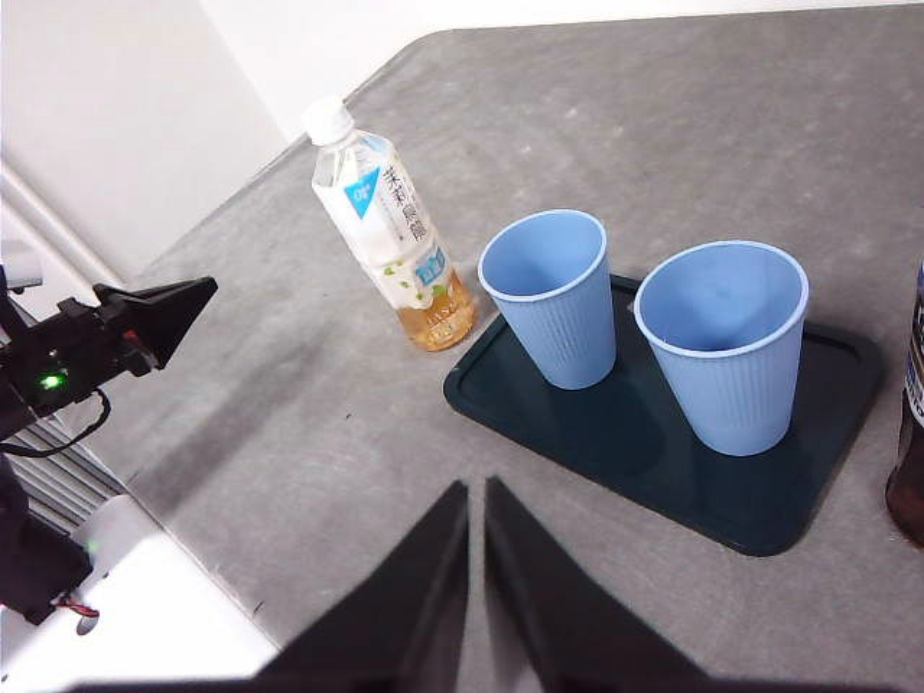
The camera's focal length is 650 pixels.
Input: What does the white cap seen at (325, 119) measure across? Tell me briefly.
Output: Around 2.8 centimeters, I'd say.
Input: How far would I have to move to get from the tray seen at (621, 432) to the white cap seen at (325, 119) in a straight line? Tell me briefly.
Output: 27.6 centimeters or so.
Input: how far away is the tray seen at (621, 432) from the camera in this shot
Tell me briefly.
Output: The depth is 42.1 centimeters.
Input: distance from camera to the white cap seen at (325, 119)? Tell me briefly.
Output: Approximately 41.6 centimeters.
